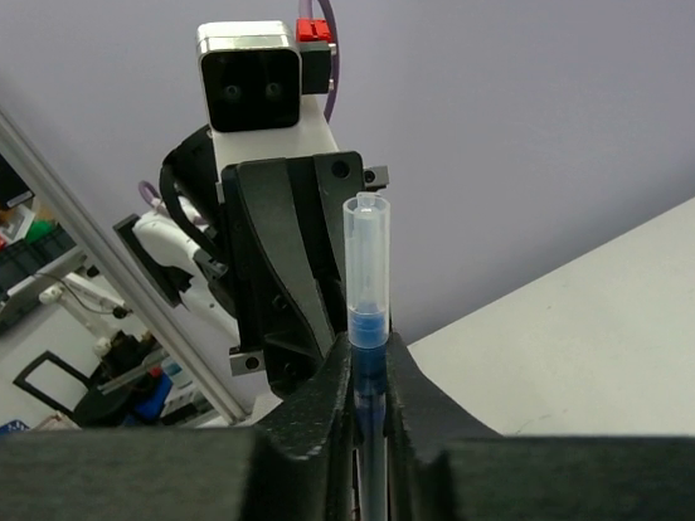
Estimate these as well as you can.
Is the gap between the camera and the spot at pixel <22, 19> smaller than 100 centimeters? Return a boolean. true
In this image, is the spot at pixel <74, 340> over 610 centimeters away from the camera? Return a boolean. false
For this image, determine the depth of the spot at pixel <606, 121>. Report lengths in cm. Leave out the unit. 70.8
How far is it from the spot at pixel <22, 19> over to the spot at pixel <282, 82>? Report lengths in cm. Leave out the unit. 60.6
Looking at this photo, what's the depth of the spot at pixel <273, 360>? Report lengths in cm. Leave out the unit. 21.3
Distance from camera: which is greater, the spot at pixel <188, 117> or the spot at pixel <181, 317>? spot at pixel <181, 317>
How far into the scene is the spot at pixel <282, 82>, counting from the camera? Report lengths in cm. Leave out the unit. 21.6
Not the pixel distance, the real one: how far is the spot at pixel <181, 317> from the spot at pixel <273, 360>? Report lengths in cm. Leave out the unit. 62.1
